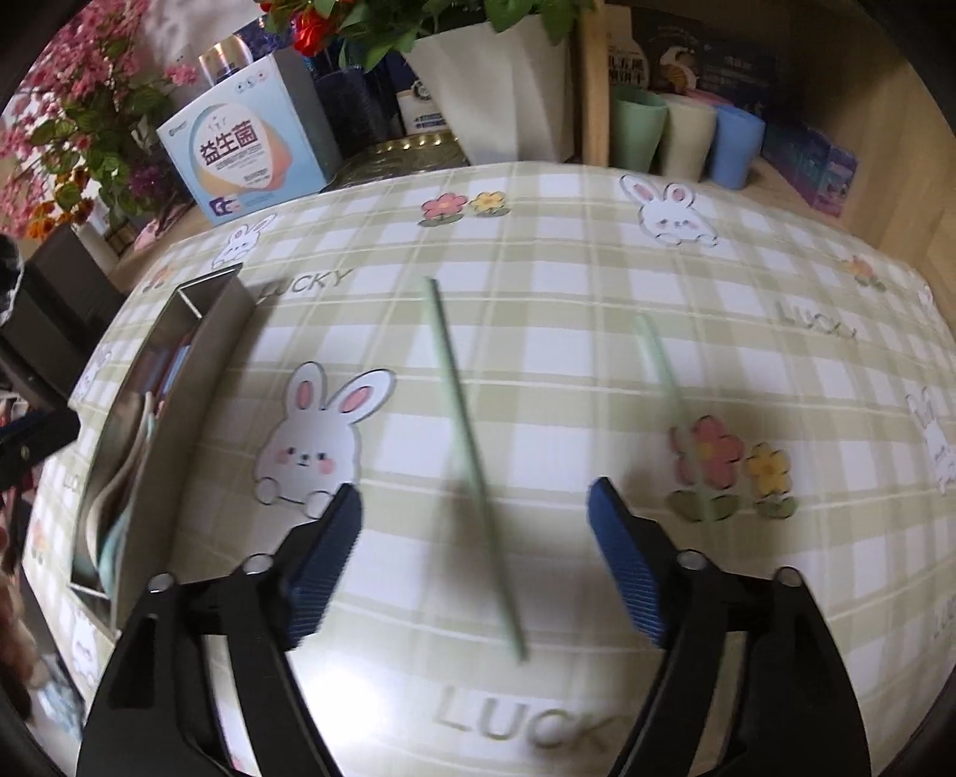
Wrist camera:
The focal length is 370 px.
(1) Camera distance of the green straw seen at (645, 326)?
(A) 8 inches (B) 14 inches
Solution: (A) 8 inches
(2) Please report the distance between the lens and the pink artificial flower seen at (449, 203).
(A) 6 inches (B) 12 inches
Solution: (B) 12 inches
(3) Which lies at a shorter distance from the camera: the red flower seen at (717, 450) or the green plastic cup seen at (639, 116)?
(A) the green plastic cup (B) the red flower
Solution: (B) the red flower
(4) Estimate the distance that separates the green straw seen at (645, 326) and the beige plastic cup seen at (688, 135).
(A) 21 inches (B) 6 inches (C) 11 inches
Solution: (C) 11 inches
